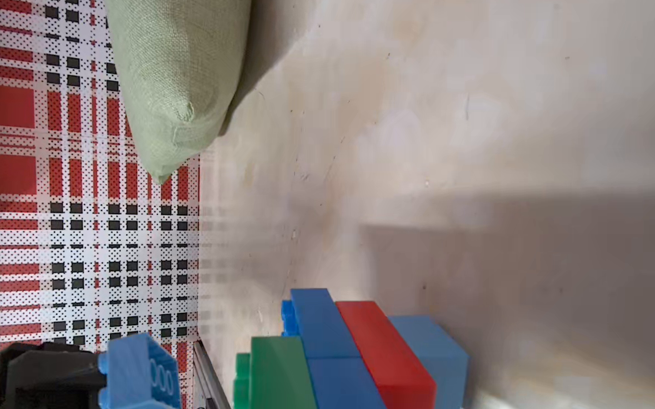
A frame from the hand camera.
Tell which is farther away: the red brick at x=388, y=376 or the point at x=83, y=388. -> the point at x=83, y=388
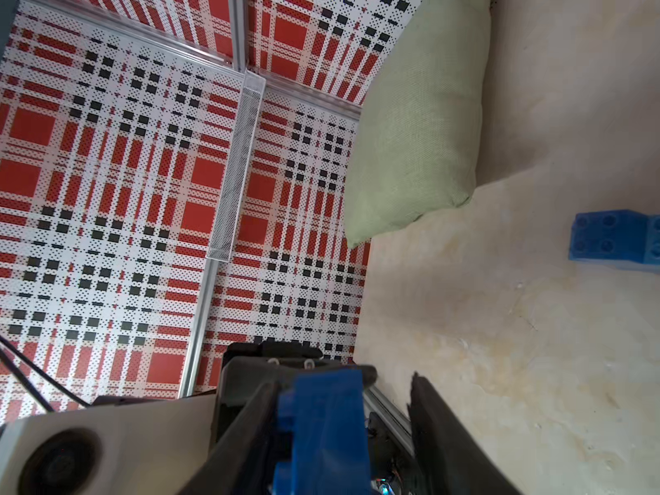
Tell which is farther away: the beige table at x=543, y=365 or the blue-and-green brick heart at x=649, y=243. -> the beige table
